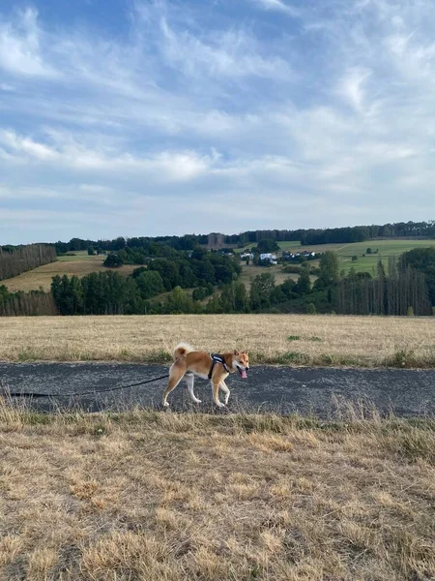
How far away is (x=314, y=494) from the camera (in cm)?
399

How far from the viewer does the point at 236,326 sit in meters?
22.7

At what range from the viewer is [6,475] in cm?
448

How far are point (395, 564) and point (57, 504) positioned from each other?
2974 mm

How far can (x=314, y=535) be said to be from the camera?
3350mm

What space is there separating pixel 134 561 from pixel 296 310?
219 feet

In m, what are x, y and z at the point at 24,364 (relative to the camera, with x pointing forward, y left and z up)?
(10.83, 5.04, -1.93)

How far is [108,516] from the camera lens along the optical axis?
3.75 m

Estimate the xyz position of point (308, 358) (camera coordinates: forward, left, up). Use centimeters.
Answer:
(1019, -225, -168)

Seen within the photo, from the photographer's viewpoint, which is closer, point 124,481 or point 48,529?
point 48,529

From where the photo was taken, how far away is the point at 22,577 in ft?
9.76

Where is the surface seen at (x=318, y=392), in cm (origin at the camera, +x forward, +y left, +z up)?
(779, -190, -192)

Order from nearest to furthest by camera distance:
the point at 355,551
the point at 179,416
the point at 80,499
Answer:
the point at 355,551 < the point at 80,499 < the point at 179,416

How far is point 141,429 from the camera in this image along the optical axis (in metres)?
5.84

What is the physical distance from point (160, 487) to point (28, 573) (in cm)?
147

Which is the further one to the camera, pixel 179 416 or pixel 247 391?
pixel 247 391

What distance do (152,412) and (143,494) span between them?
2399 mm

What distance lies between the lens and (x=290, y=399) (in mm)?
7402

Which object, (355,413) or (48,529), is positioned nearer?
(48,529)

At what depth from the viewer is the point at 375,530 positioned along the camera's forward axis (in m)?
3.41

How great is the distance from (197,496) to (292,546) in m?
1.08

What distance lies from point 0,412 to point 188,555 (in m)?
4.61

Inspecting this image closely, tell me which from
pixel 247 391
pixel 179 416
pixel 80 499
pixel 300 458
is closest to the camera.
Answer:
pixel 80 499
